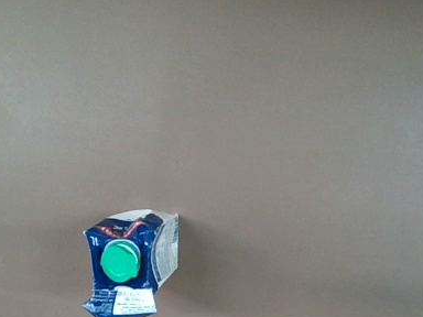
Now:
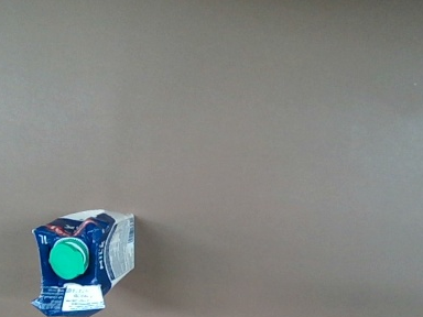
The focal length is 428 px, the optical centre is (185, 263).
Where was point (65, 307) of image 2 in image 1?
[116, 310]
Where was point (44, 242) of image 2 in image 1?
[95, 244]
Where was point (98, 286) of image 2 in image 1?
[150, 290]
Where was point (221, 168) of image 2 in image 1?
[269, 167]
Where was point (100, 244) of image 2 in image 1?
[150, 246]
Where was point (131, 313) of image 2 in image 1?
[174, 313]
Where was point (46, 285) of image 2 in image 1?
[98, 288]
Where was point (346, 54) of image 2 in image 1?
[405, 45]
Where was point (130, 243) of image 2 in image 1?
[174, 243]
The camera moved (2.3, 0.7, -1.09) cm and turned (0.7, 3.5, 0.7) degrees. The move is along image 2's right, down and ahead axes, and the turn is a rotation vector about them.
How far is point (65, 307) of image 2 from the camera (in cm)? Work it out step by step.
Same point in image 1: (116, 310)
Lens distortion: small
With the camera's turn undone = (116, 310) rotated by (-0.7, -3.5, -0.7) degrees = (89, 317)
Disparity in x = 89 - 65 = 24 px
Pixels from centre = 89 - 185 = -96 px
Depth = (focal length × move right - pixels from centre × move ahead) / disparity = (428 × 2.3 - (-96) × (-1.09)) / 24 = (984.4 - 104.64) / 24 = 879.76 / 24 = 36.7 cm
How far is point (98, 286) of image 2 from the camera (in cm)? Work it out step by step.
Same point in image 1: (150, 290)
Lens distortion: small
With the camera's turn undone = (150, 290) rotated by (-0.7, -3.5, -0.7) degrees = (124, 296)
Disparity in x = 124 - 98 = 26 px
Pixels from centre = 124 - 185 = -61 px
Depth = (focal length × move right - pixels from centre × move ahead) / disparity = (428 × 2.3 - (-61) × (-1.09)) / 26 = (984.4 - 66.49) / 26 = 917.91 / 26 = 35.3 cm
